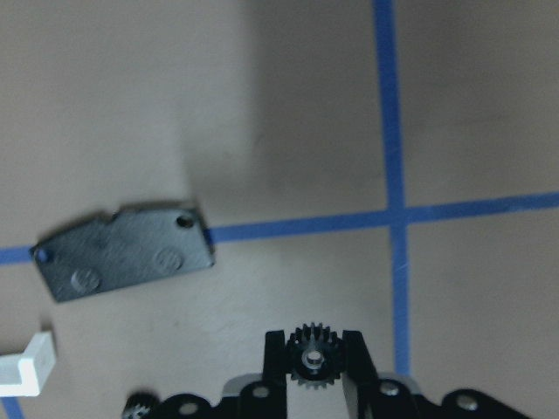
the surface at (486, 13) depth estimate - 20cm
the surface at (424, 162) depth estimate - 22cm
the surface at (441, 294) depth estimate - 24cm
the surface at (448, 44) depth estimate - 20cm
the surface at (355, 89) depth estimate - 20cm
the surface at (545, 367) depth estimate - 27cm
